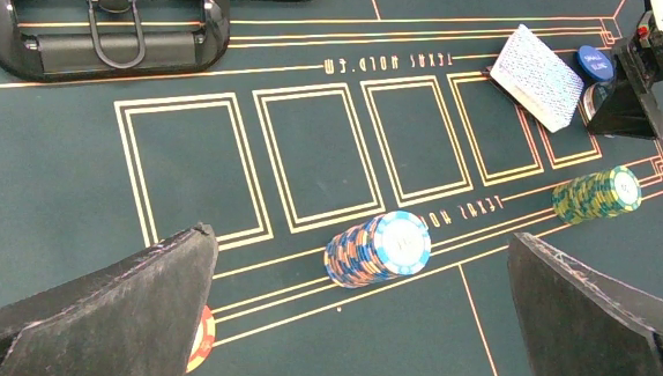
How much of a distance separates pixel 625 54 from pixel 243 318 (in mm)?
378

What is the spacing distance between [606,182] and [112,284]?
0.41 meters

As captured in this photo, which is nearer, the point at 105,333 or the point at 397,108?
the point at 105,333

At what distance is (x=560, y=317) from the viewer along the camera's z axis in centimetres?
10.5

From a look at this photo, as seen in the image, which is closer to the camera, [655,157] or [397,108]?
[397,108]

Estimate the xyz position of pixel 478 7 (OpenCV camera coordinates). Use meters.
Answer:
(0.149, -0.181, 0.490)

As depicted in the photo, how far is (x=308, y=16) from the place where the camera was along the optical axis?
0.41 meters

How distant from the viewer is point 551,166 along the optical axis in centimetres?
46.9

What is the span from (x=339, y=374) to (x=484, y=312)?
0.437 feet

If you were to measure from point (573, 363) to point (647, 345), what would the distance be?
31mm

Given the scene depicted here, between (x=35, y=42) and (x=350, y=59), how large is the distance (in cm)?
21.7

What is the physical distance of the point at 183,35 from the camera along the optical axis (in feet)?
1.10

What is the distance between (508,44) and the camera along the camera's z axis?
0.45 meters

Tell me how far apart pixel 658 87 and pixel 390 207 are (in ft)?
1.42

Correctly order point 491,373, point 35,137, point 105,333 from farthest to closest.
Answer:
1. point 491,373
2. point 35,137
3. point 105,333

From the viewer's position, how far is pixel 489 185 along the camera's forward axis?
43.2 centimetres

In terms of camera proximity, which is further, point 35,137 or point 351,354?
point 351,354

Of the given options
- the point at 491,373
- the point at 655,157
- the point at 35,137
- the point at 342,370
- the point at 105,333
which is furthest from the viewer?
the point at 655,157

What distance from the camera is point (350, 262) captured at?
32.2cm

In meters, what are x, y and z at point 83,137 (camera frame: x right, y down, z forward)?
(-0.150, -0.031, 0.317)

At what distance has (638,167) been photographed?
522 mm

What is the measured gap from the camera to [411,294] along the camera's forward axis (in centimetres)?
37.3

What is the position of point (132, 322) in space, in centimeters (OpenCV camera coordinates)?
(-4.1, 2.8, 10.8)
